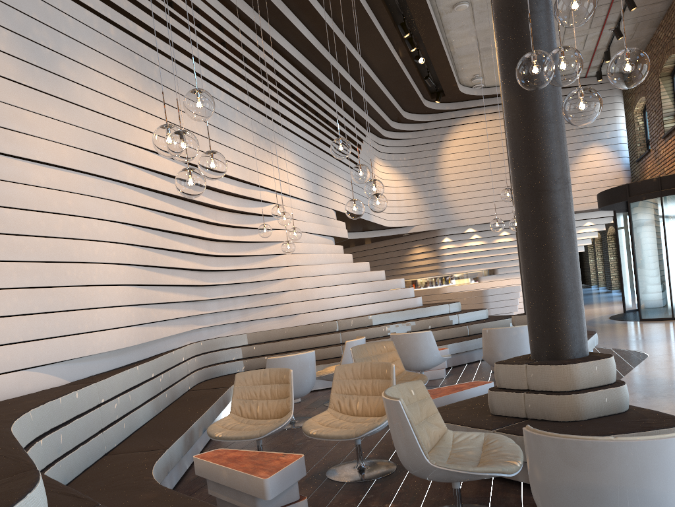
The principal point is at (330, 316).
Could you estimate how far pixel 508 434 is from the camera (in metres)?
3.58

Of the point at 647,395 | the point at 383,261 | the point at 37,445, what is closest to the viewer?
the point at 37,445

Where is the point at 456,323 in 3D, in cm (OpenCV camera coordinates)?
(209, 12, 968)

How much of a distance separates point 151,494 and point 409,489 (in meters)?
1.64

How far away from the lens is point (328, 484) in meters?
4.10

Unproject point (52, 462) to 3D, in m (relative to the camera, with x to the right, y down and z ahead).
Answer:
(-1.63, 0.85, 3.40)

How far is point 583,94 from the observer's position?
100 inches

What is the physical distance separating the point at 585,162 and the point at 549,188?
1328 centimetres

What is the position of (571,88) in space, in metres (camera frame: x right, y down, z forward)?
(6.35, -6.02, 15.35)

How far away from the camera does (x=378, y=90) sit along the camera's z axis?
41.6 feet

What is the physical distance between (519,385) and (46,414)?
9.69ft

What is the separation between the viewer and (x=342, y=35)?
10.0m

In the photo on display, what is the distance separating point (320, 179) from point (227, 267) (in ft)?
11.3

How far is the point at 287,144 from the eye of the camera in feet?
29.5

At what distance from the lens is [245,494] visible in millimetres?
3431

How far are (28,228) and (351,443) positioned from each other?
3068 millimetres

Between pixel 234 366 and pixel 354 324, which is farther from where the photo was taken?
pixel 354 324

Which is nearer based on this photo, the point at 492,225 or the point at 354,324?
the point at 492,225

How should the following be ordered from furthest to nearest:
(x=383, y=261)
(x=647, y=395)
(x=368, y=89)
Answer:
(x=383, y=261) > (x=368, y=89) > (x=647, y=395)

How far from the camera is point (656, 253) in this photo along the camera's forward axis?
11341mm

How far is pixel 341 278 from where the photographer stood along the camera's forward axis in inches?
369

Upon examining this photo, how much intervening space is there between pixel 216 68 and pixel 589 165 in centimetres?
1192

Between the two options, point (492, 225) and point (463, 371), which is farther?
point (463, 371)
